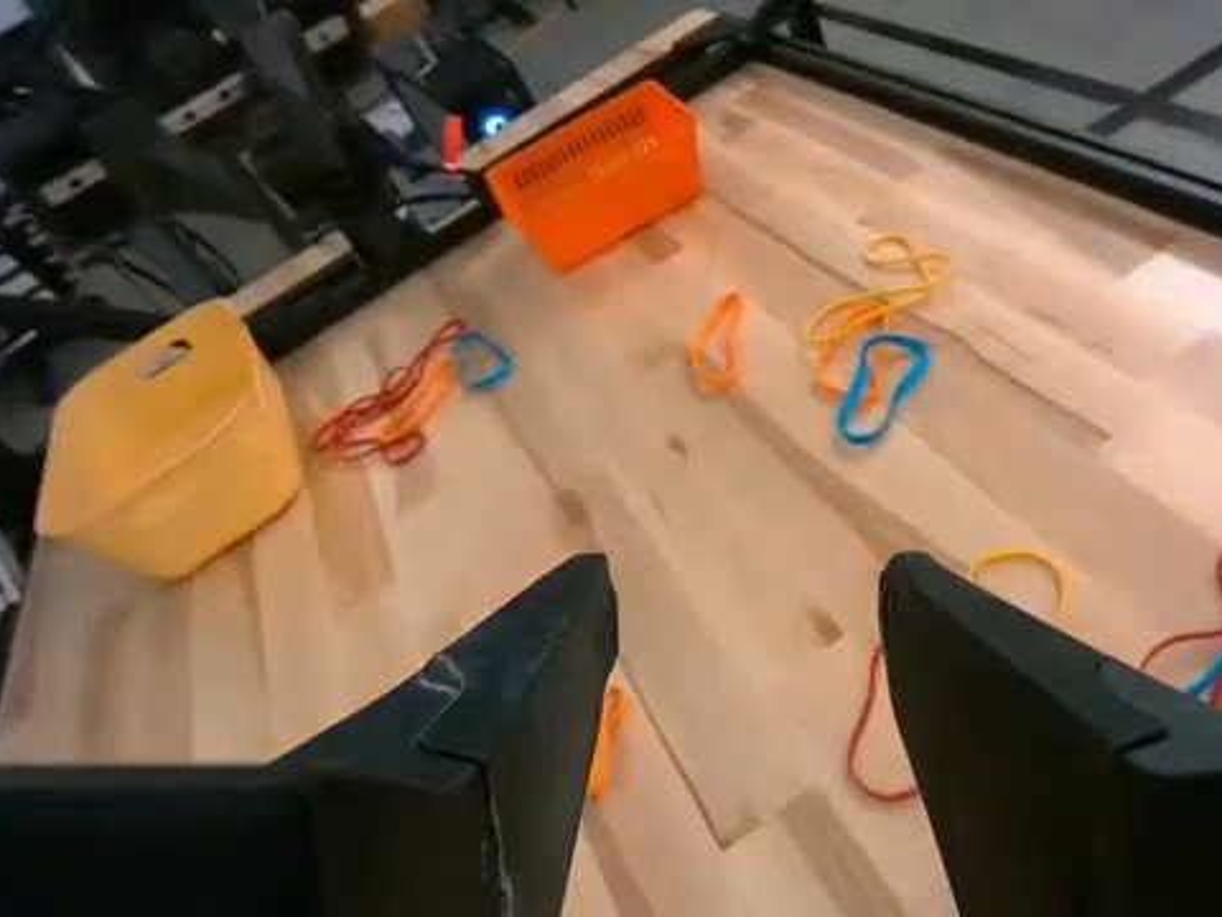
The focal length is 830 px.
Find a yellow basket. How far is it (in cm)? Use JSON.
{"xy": [194, 485], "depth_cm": 49.6}
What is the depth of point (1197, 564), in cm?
30.7
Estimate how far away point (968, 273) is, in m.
0.452
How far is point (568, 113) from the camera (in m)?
0.773
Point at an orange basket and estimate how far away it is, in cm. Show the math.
Position in the image: (614, 174)
Edge pixels: (515, 225), (693, 125)
Size in pixels = sqrt((693 - 515)^2 + (225 - 125)^2) = 204 px
Actual size ≈ 14.1 cm
Distance = focal length * actual size / size in pixels = 830 * 14.1 / 204 = 57.4 cm
